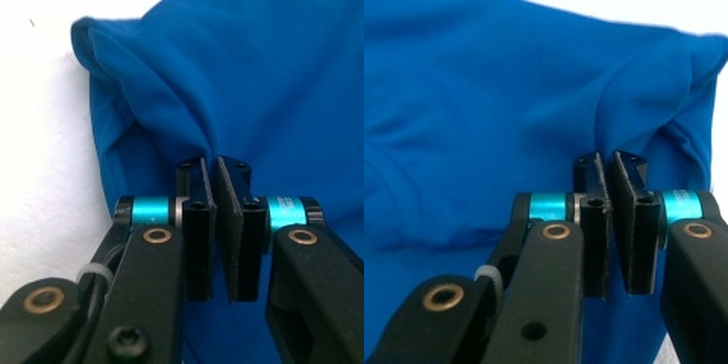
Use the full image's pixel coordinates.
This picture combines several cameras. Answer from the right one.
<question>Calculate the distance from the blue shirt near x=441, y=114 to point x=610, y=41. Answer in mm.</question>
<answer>Straight line: 90 mm.</answer>
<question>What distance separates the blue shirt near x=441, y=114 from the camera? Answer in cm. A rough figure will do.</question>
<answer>17 cm.</answer>
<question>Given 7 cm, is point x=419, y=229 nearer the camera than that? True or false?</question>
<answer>False</answer>
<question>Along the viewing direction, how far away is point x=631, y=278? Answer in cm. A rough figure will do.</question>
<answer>It's roughly 9 cm from the lens.</answer>
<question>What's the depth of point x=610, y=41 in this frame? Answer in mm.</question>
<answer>155 mm, roughly.</answer>
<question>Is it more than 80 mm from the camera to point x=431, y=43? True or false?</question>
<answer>True</answer>
